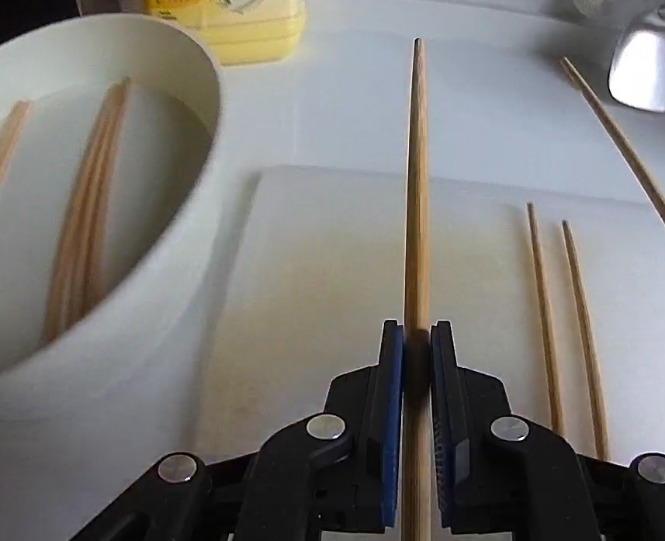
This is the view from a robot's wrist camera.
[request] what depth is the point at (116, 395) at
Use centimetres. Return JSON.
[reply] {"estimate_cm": 22.8}
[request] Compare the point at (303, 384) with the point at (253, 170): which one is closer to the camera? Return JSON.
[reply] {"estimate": "point at (303, 384)"}
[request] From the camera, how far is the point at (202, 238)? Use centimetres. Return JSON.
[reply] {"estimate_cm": 22.9}
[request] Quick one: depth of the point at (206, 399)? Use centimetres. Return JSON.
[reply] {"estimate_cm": 21.9}
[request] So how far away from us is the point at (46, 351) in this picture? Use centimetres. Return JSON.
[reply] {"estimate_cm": 15.8}
